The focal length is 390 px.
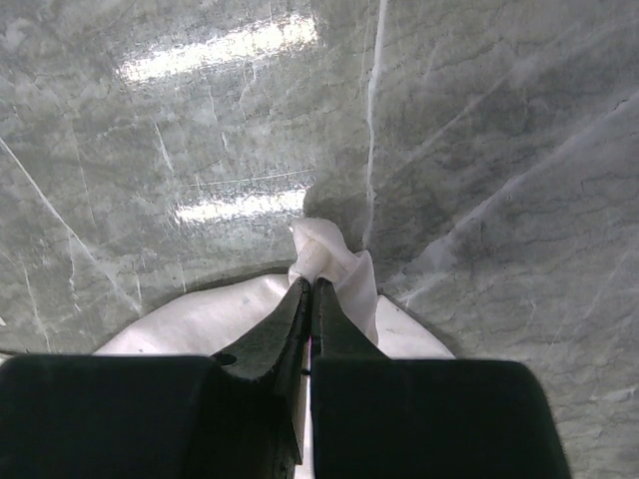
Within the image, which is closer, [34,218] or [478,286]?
[478,286]

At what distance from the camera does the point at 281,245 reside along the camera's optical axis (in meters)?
0.155

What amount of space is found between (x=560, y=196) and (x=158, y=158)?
14.0 centimetres

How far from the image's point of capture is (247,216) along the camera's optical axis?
15.1 cm

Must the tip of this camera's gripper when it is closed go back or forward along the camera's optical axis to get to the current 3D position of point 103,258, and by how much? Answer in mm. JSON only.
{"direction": "forward", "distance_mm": 26}

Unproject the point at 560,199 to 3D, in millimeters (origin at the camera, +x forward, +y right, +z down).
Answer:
(127, 76, -13)

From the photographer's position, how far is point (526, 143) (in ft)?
0.395

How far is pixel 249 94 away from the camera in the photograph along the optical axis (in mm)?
127

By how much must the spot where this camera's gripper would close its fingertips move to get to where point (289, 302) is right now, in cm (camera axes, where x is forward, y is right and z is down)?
(-3.6, -0.6, 0.0)

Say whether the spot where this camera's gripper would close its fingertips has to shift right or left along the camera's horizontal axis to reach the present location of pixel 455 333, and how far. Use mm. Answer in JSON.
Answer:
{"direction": "right", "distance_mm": 59}

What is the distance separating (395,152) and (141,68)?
88mm

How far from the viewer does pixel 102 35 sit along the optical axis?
12.5cm

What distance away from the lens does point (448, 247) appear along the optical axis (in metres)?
0.143

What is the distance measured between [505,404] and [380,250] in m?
0.118

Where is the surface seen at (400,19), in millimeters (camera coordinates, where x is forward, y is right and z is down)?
(109, 21, -61)

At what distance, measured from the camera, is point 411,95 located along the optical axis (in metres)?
0.119

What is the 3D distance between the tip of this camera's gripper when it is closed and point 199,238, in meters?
0.052

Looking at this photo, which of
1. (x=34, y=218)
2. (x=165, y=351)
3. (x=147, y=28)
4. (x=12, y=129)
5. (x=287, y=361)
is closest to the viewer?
(x=287, y=361)

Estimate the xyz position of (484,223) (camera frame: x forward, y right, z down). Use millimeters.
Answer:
(136, 55, -5)

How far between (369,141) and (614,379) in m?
0.143

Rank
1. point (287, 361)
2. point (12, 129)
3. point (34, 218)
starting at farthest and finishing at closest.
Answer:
point (34, 218)
point (12, 129)
point (287, 361)

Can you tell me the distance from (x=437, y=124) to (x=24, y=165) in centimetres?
16.0

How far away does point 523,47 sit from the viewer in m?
0.108

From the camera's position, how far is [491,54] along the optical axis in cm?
11.0

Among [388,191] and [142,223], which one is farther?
[142,223]

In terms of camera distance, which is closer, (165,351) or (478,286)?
(478,286)

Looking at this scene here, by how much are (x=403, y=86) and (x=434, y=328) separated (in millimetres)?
98
